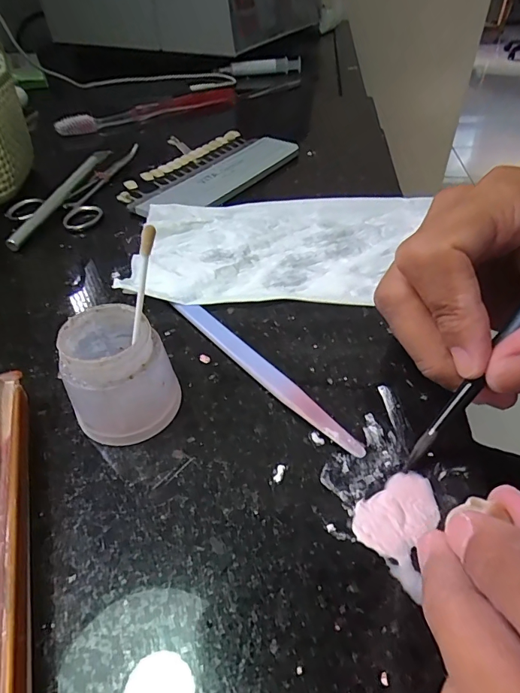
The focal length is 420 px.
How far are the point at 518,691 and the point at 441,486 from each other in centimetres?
7.4

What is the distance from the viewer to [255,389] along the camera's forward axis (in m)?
0.175

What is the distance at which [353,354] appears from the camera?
7.39 inches

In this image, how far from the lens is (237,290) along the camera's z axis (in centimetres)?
21.6

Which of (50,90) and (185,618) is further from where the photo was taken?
(50,90)

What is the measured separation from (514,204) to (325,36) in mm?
896

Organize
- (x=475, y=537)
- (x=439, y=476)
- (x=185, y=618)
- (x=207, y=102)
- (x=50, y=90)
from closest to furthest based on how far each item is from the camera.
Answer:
(x=475, y=537) < (x=185, y=618) < (x=439, y=476) < (x=207, y=102) < (x=50, y=90)

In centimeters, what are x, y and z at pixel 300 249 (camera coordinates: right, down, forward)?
(2.3, -5.6, 24.5)

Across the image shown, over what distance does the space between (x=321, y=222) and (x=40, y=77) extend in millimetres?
622

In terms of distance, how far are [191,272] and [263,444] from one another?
10.7 cm

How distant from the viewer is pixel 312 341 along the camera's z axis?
0.194 m

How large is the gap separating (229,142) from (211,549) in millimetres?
326

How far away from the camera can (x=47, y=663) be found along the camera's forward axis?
0.366ft

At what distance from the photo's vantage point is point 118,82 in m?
0.625

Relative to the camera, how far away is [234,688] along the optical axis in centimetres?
10.6

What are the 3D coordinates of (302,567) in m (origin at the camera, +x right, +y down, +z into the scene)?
(0.013, 0.066, 0.126)

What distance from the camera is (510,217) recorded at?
137 millimetres

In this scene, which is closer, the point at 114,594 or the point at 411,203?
the point at 114,594

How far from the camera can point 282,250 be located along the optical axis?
24.6cm

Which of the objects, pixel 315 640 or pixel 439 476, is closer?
pixel 315 640

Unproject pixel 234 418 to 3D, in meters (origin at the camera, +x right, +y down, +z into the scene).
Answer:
(-0.010, 0.028, 0.165)

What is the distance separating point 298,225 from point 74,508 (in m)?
0.196

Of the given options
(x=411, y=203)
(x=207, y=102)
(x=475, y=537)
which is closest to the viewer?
(x=475, y=537)
